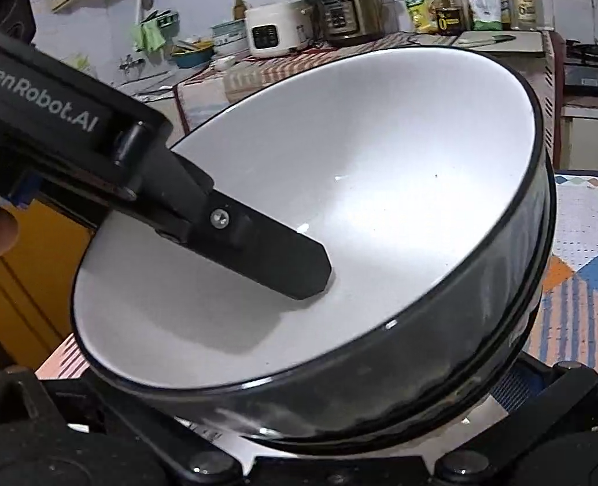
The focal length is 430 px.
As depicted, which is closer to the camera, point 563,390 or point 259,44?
point 563,390

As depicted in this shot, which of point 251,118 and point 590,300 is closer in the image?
point 251,118

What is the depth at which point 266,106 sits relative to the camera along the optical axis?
14.1 centimetres

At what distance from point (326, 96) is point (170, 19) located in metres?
2.136

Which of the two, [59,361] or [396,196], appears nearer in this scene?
[396,196]

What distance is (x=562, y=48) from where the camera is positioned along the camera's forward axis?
1015 millimetres

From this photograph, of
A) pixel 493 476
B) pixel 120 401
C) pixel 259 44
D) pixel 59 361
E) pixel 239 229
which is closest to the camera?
pixel 493 476

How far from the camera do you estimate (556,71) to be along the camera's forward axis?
36.65 inches

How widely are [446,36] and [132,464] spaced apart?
1.500 metres

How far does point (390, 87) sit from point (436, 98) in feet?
0.054

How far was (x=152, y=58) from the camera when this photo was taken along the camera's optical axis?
6.895 ft

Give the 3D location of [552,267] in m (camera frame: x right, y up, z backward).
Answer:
(0.223, -0.022, -0.334)

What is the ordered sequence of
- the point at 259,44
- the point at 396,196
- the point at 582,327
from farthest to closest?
the point at 259,44, the point at 582,327, the point at 396,196

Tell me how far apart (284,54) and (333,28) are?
21.4 cm

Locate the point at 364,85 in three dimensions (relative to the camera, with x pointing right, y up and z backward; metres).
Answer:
(0.020, 0.050, -0.129)

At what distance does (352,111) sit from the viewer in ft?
0.441

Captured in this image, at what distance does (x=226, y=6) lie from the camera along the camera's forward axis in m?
1.746

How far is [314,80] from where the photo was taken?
0.443 ft

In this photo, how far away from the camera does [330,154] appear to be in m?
0.141

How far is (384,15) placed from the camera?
4.801ft

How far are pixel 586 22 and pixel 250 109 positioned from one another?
1570mm

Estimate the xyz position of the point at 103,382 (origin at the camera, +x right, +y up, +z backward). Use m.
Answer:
(-0.042, -0.029, -0.081)

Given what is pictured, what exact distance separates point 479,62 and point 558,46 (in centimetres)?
127.8
